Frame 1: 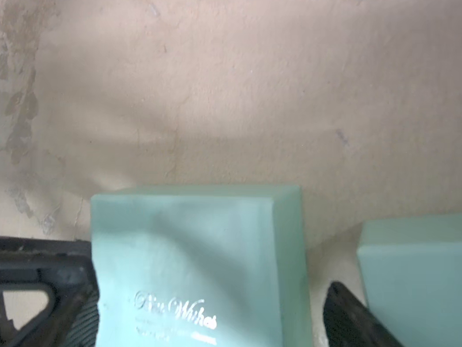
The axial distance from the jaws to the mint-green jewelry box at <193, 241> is 2.1 cm.
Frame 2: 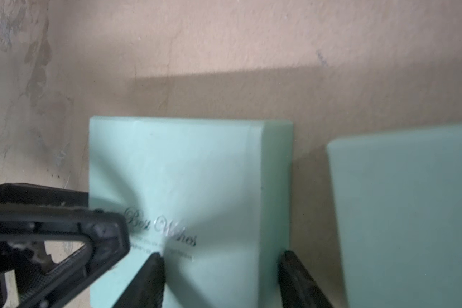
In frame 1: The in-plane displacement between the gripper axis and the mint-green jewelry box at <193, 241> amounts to 0.6 cm left and 0.6 cm up.
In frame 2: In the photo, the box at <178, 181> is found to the left of the gripper.
